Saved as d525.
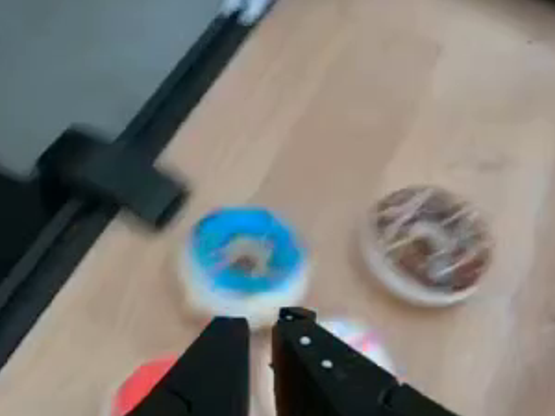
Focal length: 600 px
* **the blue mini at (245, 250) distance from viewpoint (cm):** 20.4
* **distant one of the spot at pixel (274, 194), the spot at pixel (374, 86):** spot at pixel (374, 86)
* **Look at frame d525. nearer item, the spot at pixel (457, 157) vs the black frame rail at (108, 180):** black frame rail at (108, 180)
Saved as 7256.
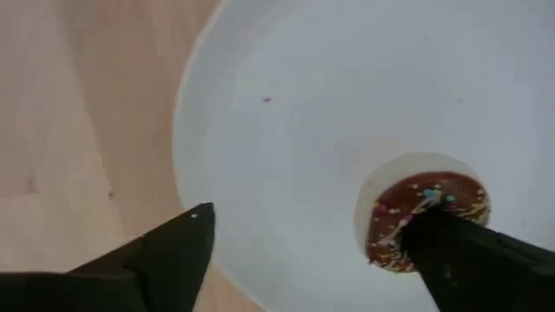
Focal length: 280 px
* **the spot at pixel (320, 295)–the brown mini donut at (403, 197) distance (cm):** 9.9
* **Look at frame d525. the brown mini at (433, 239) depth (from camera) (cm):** 22.9
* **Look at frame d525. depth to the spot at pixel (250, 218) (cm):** 20.9
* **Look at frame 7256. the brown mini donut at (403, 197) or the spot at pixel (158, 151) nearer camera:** brown mini donut at (403, 197)
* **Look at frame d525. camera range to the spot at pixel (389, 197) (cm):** 23.6
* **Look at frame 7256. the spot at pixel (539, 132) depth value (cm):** 12.5
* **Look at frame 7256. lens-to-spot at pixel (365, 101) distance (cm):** 13.0
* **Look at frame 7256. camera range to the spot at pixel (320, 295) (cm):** 16.0
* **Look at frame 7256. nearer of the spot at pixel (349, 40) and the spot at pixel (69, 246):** spot at pixel (349, 40)
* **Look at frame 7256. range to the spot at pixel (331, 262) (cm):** 15.4
